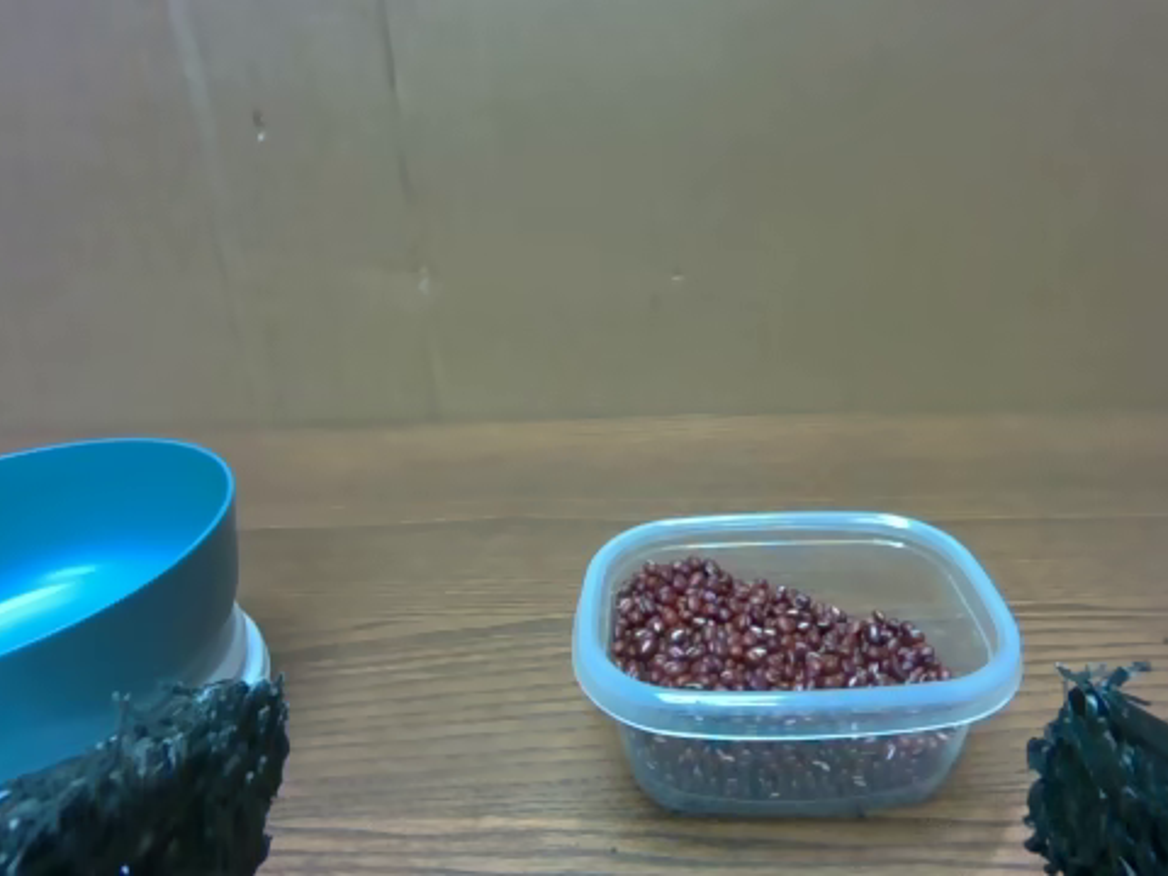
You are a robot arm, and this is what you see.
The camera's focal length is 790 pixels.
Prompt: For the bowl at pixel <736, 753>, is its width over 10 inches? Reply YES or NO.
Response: NO.

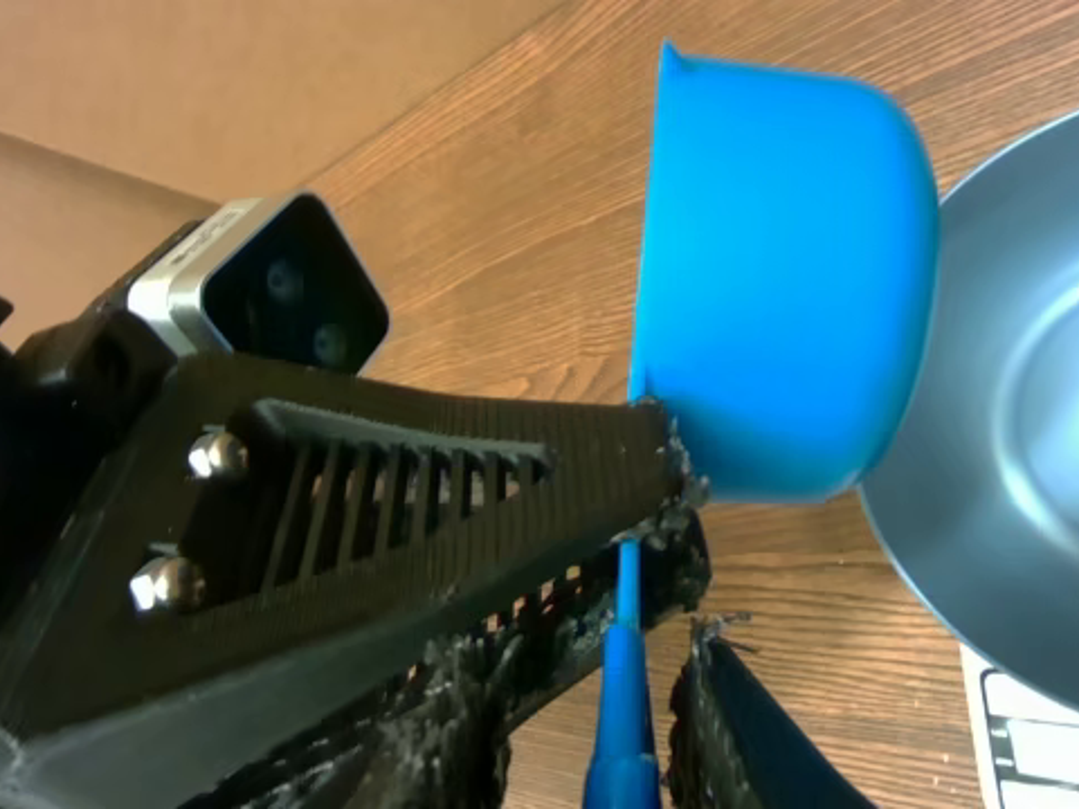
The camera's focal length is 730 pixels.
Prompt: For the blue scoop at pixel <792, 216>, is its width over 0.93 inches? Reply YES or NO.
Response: YES.

